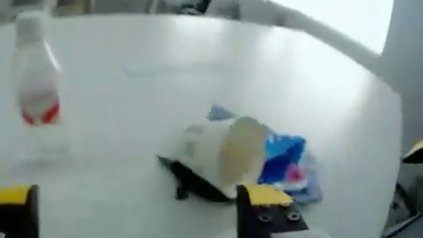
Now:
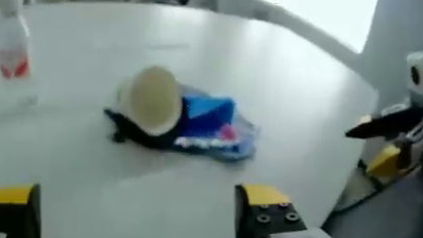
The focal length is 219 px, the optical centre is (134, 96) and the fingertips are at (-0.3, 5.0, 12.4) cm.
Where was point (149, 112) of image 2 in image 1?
[230, 168]
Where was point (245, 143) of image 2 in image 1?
[312, 182]
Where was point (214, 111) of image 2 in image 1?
[285, 152]
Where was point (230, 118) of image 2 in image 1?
[298, 157]
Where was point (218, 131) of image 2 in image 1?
[285, 173]
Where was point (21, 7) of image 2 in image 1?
[44, 30]
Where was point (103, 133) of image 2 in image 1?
[162, 190]
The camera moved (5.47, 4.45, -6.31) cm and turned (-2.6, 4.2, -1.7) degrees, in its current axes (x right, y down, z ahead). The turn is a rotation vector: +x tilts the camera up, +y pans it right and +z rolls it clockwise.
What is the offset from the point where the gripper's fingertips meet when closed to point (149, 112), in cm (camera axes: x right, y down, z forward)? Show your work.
In image 1: (230, 168)
Lens distortion: too large to triangulate
Depth by eye ≈ 24.8 cm
Right of the camera = (x - centre x) · depth / focal length = (149 - 134) · 24.8 / 219 = 1.7 cm
Down from the camera = (y - centre y) · depth / focal length = (112 - 96) · 24.8 / 219 = 1.8 cm
From the fingertips = (right, down, depth) - fingertips = (1.7, 1.8, 24.8) - (-0.3, 5.0, 12.4) = (2.0, -3.2, 12.4) cm
Would the fingertips close on that exact spot? no
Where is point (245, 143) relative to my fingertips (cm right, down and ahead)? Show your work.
In image 1: (312, 182)
Lens distortion: too large to triangulate
Depth by eye ≈ 29.7 cm
Right of the camera ≈ 17.0 cm
Down from the camera ≈ 7.1 cm
From the fingertips = (right, down, depth) - fingertips = (17.0, 7.1, 29.7) - (-0.3, 5.0, 12.4) = (17.3, 2.1, 17.3) cm
Would the fingertips close on that exact spot? no
